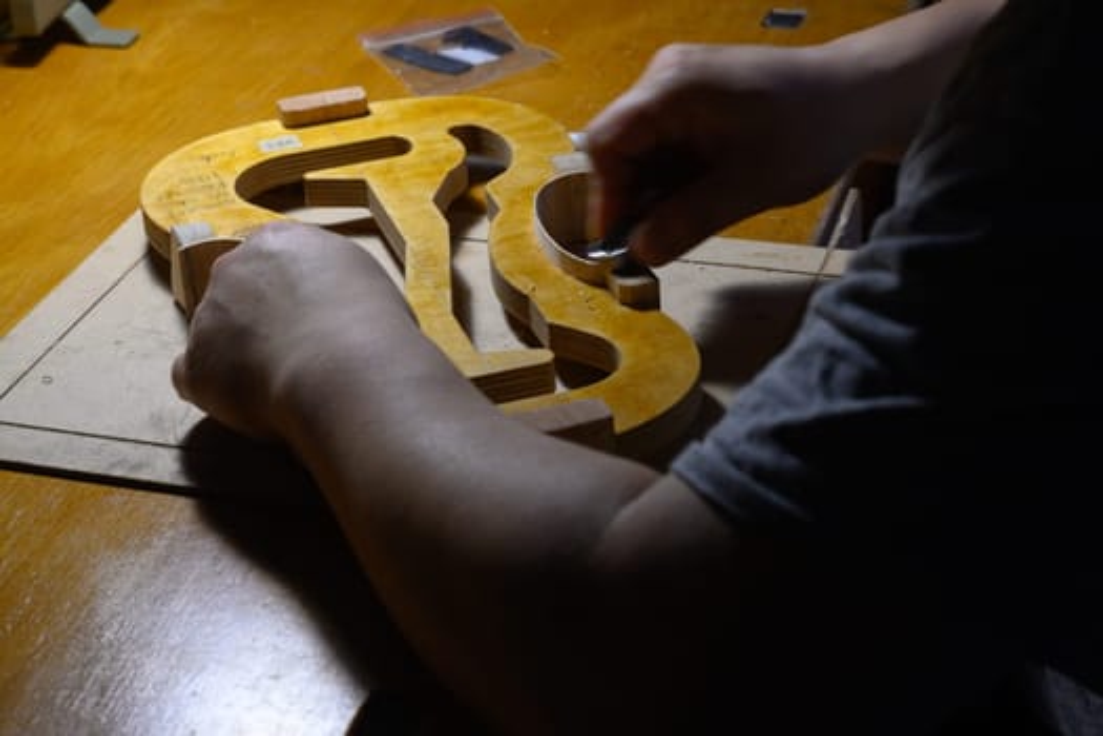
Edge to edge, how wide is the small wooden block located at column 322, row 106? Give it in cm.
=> about 1.8 cm
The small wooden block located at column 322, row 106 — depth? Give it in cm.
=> about 128.6 cm
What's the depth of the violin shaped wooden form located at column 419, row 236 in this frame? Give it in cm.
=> about 116.6 cm
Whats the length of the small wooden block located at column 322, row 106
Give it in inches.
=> about 2.2 in
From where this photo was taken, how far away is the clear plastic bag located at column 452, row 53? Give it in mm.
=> about 1472 mm
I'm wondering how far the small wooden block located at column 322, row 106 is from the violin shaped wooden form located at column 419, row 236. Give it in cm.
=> about 16.6 cm
